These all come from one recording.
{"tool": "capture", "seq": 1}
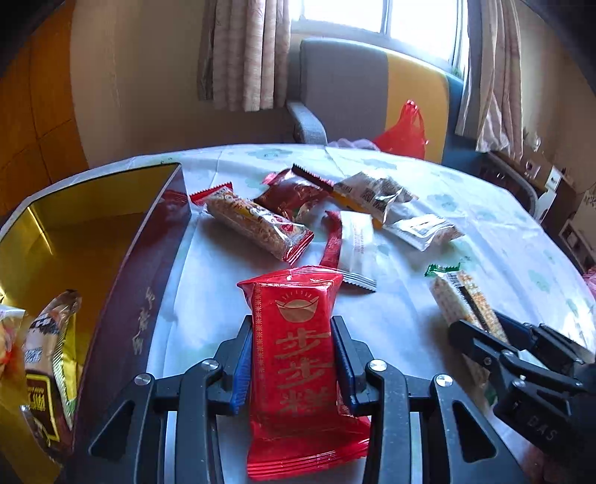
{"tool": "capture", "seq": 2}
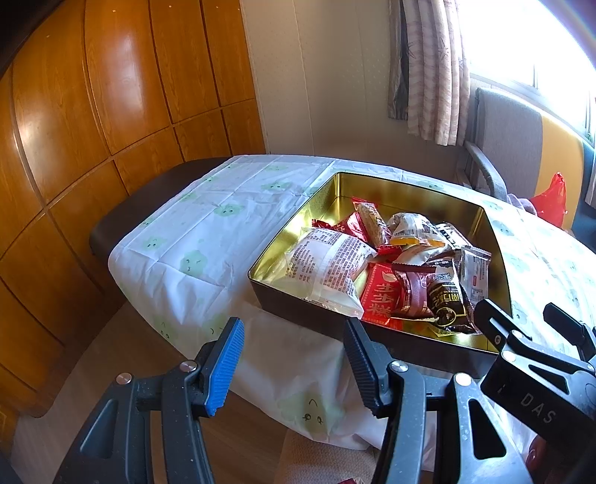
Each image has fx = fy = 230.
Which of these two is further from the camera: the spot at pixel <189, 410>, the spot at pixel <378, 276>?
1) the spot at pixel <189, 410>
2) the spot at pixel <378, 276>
2
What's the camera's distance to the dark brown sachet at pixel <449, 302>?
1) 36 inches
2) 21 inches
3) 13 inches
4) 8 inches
4
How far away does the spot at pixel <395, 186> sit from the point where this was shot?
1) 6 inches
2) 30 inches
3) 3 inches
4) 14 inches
4
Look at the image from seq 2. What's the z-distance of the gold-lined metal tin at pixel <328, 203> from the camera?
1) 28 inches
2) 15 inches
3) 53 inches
2
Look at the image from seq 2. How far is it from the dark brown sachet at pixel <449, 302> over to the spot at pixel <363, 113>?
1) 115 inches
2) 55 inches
2
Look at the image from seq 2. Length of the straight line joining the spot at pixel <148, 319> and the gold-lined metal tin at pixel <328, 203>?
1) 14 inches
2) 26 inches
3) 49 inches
1
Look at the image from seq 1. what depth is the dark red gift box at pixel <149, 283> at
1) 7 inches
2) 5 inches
2
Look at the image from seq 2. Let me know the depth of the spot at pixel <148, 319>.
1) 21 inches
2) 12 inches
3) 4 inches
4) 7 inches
2
